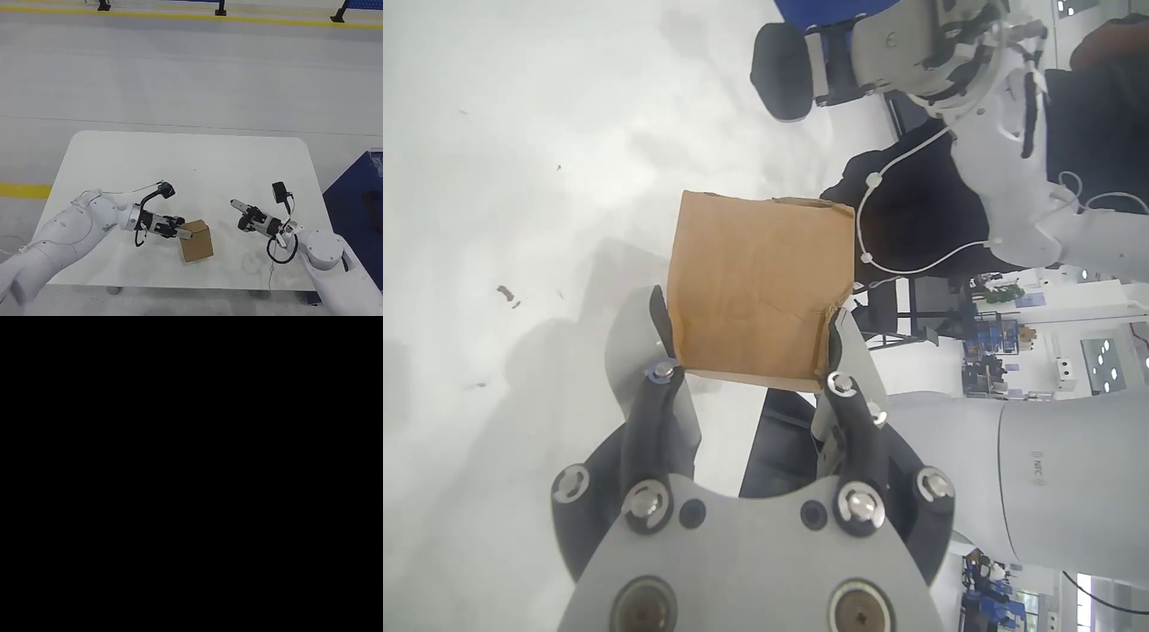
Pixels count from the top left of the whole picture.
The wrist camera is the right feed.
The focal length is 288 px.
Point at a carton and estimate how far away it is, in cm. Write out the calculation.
Location: (761, 264)
Endpoints: (668, 274), (843, 300)
Span in the image = √((843 − 668)² + (300 − 274)²) = 177 px
True span ≈ 7.8 cm
Depth = focal length × true span ÷ span in the image = 288 × 7.8 ÷ 177 = 12.7 cm
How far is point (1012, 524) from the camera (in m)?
0.313
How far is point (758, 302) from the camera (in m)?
0.124
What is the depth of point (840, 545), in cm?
5.2
